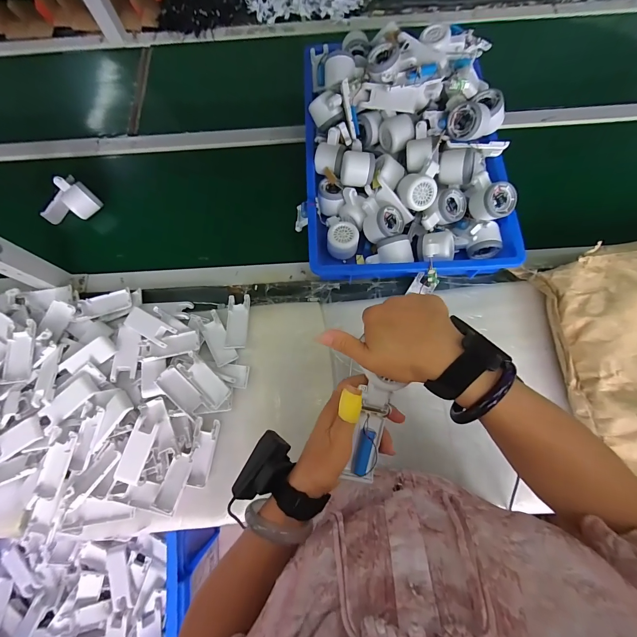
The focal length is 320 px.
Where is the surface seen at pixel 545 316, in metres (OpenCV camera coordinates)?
(0.389, -0.004, 0.543)

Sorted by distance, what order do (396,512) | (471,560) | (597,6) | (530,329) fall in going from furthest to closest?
(597,6) → (530,329) → (396,512) → (471,560)

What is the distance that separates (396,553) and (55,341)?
0.610 m

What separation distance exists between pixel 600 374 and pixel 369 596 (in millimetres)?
475

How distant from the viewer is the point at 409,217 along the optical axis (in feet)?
1.912

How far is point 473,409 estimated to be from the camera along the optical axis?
0.262 meters

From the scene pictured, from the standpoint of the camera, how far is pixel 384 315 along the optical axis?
30.0cm

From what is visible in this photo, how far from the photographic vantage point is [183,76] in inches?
30.64

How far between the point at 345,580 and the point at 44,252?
0.792 meters

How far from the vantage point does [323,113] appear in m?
0.606

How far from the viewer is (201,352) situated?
1.868 ft

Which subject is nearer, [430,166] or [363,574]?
[363,574]

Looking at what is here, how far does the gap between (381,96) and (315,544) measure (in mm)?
677

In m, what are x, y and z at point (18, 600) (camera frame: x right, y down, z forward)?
(-0.592, 0.557, 0.625)

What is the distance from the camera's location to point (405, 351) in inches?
10.86

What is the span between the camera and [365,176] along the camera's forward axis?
1.869 ft

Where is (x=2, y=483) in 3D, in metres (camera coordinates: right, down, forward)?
(-0.497, 0.261, 0.499)

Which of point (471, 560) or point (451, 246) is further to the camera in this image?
point (451, 246)

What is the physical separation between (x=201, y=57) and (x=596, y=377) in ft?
3.471

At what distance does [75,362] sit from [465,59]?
90.0cm

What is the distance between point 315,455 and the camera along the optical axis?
1.029ft

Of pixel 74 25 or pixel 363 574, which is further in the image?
pixel 74 25

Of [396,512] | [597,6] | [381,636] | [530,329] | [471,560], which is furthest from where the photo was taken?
[597,6]
